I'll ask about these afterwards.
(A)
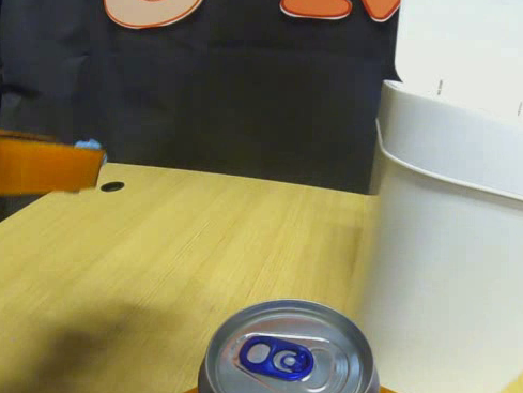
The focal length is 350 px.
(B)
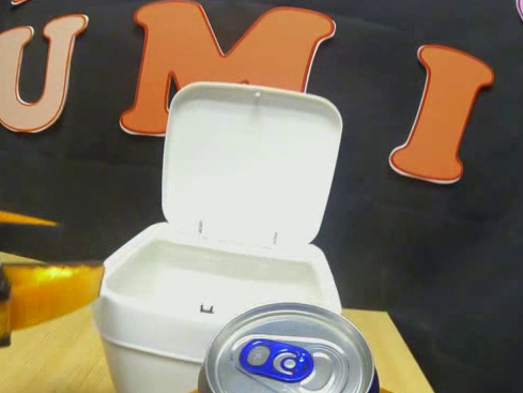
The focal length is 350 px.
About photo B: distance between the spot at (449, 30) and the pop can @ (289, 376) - 657mm
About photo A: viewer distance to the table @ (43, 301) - 382mm
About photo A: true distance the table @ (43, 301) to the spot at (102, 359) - 157mm
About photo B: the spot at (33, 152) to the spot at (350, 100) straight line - 692mm
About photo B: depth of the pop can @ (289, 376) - 94mm
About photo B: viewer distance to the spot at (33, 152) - 668mm
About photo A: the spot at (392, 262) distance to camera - 210mm
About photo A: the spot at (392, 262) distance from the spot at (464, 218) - 61mm
